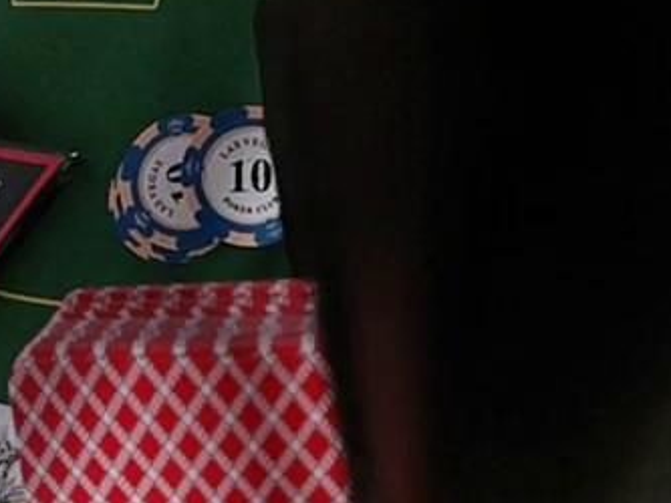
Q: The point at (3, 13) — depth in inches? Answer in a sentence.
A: The point at (3, 13) sits about 8.2 inches away.
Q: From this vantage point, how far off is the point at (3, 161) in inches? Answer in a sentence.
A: It's 7.8 inches away.
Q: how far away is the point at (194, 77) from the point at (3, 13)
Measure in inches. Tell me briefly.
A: Somewhere around 3.1 inches.
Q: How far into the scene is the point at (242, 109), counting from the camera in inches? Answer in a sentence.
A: It's 7.5 inches away.
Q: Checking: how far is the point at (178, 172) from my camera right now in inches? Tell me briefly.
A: Around 7.6 inches.
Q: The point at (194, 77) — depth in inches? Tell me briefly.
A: 8.1 inches.
